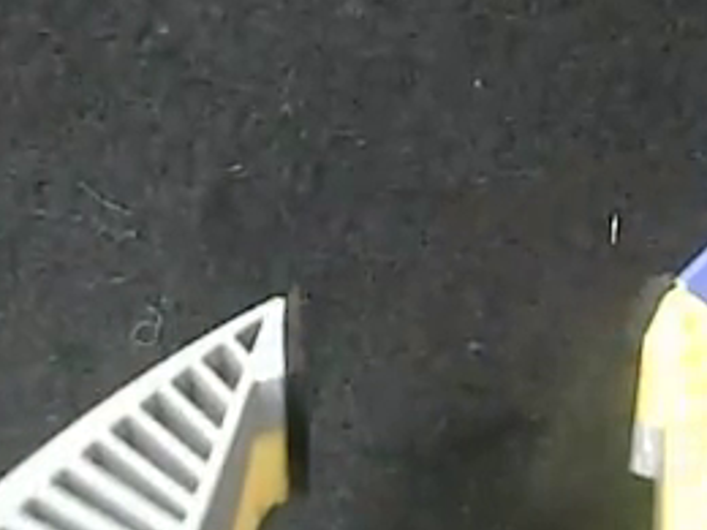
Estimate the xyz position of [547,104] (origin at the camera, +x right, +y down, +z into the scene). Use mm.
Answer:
(28, -23, 177)

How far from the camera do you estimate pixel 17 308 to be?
17.0 centimetres

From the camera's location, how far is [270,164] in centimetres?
17.5

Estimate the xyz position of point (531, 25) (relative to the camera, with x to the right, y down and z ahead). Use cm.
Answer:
(2.6, -3.5, 18.1)

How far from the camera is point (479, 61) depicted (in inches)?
7.05

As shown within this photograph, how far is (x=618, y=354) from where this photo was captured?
16.8 cm

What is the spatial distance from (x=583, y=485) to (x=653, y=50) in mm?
64

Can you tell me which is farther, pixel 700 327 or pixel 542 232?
pixel 542 232

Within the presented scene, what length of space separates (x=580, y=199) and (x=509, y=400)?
0.03m

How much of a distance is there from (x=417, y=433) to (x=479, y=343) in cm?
1.5

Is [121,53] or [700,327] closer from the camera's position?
[700,327]

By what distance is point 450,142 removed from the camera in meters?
0.18

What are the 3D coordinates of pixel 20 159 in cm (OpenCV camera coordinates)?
(-4.7, -1.5, 17.5)

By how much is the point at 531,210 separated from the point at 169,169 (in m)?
0.05

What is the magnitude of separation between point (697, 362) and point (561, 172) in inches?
2.29

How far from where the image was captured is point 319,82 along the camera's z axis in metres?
0.18

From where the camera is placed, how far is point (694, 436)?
11.1 cm

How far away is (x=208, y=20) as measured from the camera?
0.593 feet

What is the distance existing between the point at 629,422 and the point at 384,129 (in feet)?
0.17

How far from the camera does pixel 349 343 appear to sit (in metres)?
0.17
